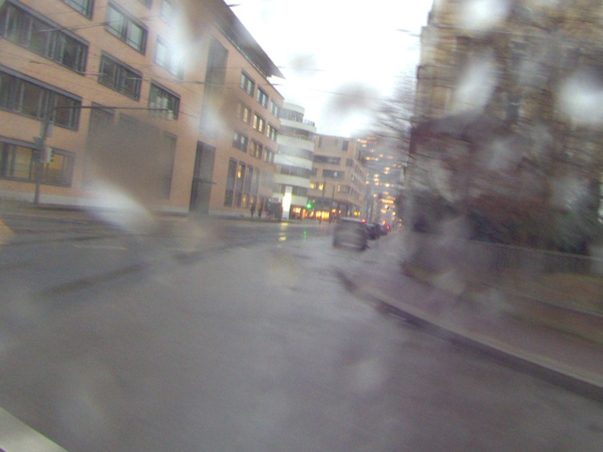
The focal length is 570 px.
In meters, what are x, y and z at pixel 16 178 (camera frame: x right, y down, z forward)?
(-15.65, -2.56, 33.31)

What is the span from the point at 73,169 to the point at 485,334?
116 feet

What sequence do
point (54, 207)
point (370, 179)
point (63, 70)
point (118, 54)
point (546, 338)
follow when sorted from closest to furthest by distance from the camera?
1. point (546, 338)
2. point (370, 179)
3. point (54, 207)
4. point (63, 70)
5. point (118, 54)

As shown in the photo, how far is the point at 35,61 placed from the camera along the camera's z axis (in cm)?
3351

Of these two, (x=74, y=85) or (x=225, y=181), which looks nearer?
(x=74, y=85)

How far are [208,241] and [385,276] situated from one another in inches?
334

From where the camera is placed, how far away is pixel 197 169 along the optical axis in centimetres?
6451

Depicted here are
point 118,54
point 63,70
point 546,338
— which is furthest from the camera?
point 118,54

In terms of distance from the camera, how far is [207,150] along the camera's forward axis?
6427 centimetres

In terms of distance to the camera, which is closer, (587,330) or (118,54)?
(587,330)

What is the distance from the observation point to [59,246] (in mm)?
13509

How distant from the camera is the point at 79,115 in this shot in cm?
3846

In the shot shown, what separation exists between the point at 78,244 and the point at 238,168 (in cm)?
5862

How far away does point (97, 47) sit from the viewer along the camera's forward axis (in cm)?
3929

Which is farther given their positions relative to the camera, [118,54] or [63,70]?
[118,54]

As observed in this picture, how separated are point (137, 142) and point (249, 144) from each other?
30.4m

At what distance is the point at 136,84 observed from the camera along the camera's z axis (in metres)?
45.8

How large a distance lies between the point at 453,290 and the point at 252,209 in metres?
69.3

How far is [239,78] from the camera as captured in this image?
68.3 m

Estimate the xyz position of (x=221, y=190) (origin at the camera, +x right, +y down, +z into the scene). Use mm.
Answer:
(-9126, -4029, 67186)

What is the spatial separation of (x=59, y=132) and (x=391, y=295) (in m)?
31.1

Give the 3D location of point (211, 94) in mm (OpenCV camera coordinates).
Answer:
(-9918, -14133, 64293)

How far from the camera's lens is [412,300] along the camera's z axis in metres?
10.9
